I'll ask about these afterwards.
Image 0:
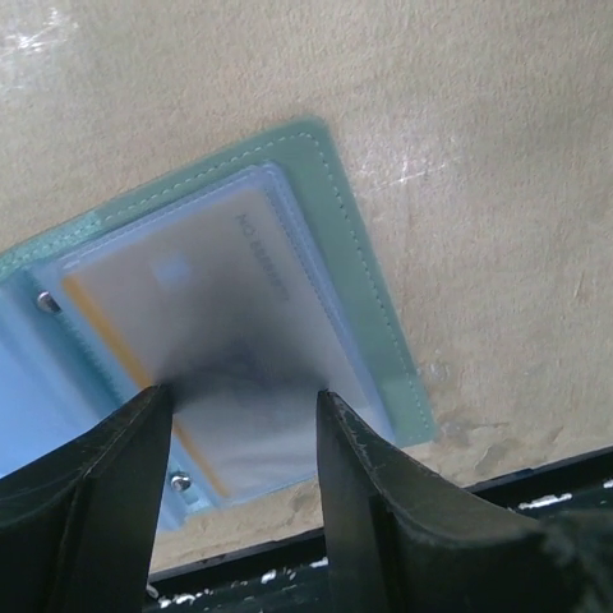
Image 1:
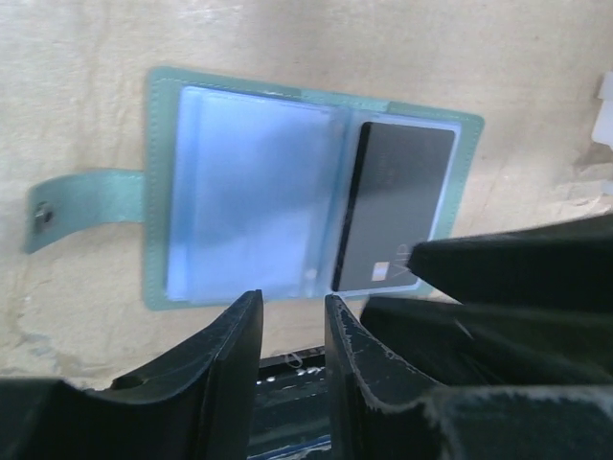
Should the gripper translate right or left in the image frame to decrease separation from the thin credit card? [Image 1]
right

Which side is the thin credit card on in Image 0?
left

